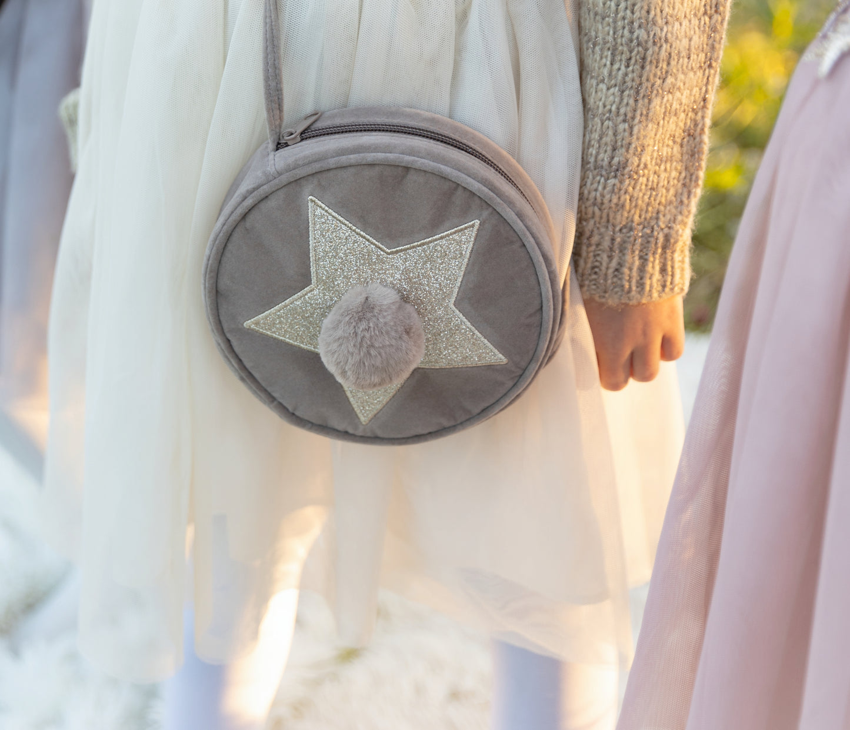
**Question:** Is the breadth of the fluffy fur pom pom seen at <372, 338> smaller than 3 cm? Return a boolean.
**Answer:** false

